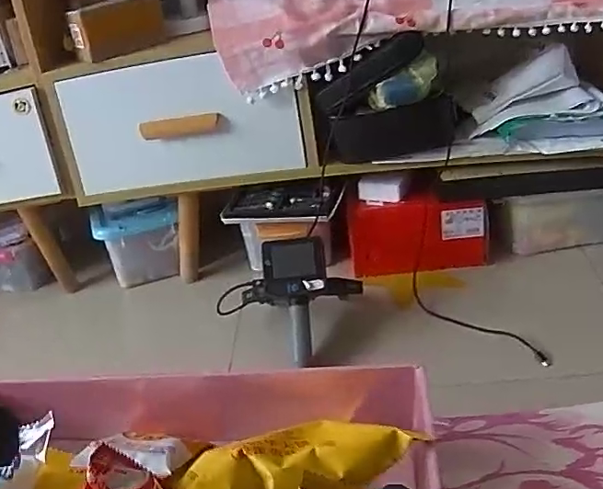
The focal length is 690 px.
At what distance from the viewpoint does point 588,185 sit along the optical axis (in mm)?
1055

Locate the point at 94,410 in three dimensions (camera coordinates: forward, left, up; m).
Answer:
(0.348, 0.111, -0.089)

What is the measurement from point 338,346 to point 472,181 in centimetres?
34.0

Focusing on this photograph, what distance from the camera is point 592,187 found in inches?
41.67

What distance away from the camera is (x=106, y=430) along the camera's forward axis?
35.1 centimetres

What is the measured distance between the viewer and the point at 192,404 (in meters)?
0.342

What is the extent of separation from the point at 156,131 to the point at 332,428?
796 millimetres

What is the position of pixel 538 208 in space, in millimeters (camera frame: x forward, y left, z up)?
(1088, -394, 67)

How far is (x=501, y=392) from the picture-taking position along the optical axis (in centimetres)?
84.9

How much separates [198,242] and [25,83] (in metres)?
0.393

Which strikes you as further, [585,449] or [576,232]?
[576,232]

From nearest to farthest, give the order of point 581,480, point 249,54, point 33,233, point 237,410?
point 581,480, point 237,410, point 249,54, point 33,233

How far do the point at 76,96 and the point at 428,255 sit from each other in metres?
0.606

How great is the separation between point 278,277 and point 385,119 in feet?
0.944

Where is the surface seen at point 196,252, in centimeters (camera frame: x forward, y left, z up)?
(115.9, 17.9, -1.3)

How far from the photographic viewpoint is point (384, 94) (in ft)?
3.166

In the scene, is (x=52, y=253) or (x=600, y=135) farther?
(x=52, y=253)

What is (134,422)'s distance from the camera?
0.348m

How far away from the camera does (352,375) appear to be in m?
0.328

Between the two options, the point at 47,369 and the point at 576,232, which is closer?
the point at 47,369

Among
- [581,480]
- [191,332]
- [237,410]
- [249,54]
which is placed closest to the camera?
[581,480]

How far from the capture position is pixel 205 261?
47.60 inches

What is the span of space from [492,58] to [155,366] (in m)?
0.718
